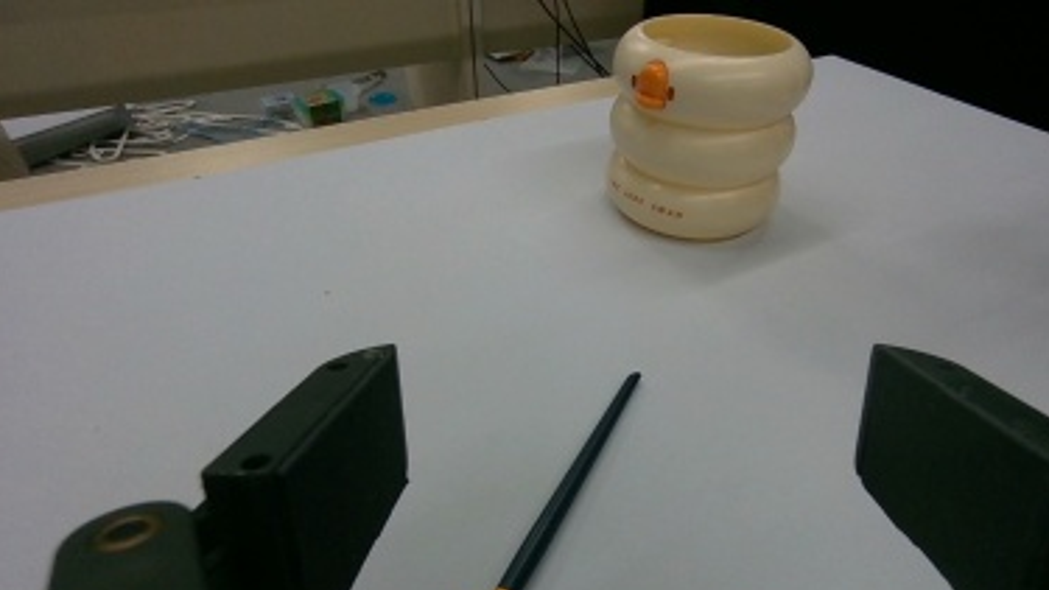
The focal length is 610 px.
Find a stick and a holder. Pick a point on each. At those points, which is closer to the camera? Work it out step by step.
Stick: at (572, 490), depth ≈ 21.3 cm
Holder: at (711, 127), depth ≈ 29.7 cm
Comparison: 21.3 < 29.7
Answer: stick
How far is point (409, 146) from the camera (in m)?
0.42
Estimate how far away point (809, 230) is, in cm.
36.3
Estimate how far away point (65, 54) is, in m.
1.17
